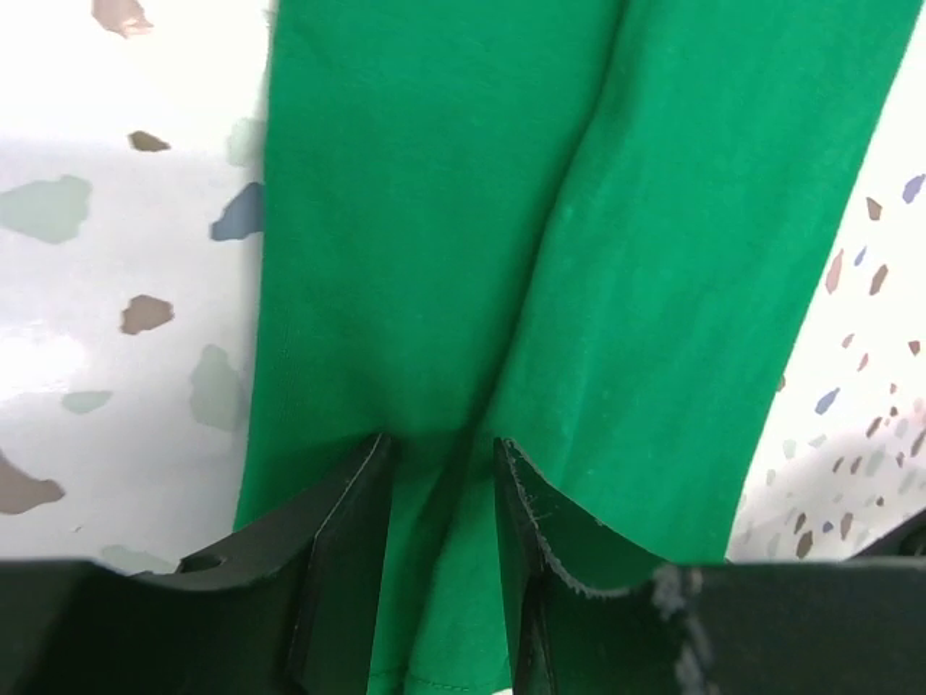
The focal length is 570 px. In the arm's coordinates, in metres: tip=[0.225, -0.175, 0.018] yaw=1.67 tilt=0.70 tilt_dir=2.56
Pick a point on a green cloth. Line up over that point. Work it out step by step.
Green cloth: at (554, 213)
Spot straight below the gripper: (425, 430)
Error right in the picture ≈ 0.039 m
Error up in the picture ≈ 0.057 m
Picture right, in the arm's axes = (cos(yaw), sin(yaw)) = (cos(1.67), sin(1.67)) = (-0.099, 0.995)
Picture up, in the arm's axes = (-sin(yaw), cos(yaw)) = (-0.995, -0.099)
Move = error right × picture right + error up × picture up = 0.039 × (-0.099, 0.995) + 0.057 × (-0.995, -0.099) = (-0.061, 0.033) m
New position = tip + move = (0.225, -0.175) + (-0.061, 0.033) = (0.164, -0.142) m
Length of the move = √((-0.061)² + 0.033²) = 0.069 m
Lined up to begin with (within 0.02 m)? 0.069 ≥ 0.02, so no
